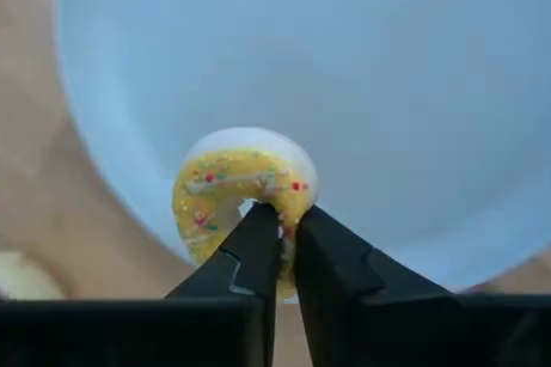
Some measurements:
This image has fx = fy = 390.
1. Relative to the pale blue plate at pixel (x=375, y=84), is the gripper positioned on the left or the right in this image?
left
2. For the small yellow donut at pixel (x=242, y=197), the stationary target, which direction must the pale blue plate at pixel (x=375, y=84) be moved horizontally in the image?
left
3. Quick question: up or down in the image to get the gripper away from the pale blue plate at pixel (x=375, y=84)?
down
4. Judging by the image, which way, down or up, should the small yellow donut at pixel (x=242, y=197) go to reach the pale blue plate at pixel (x=375, y=84)?
up
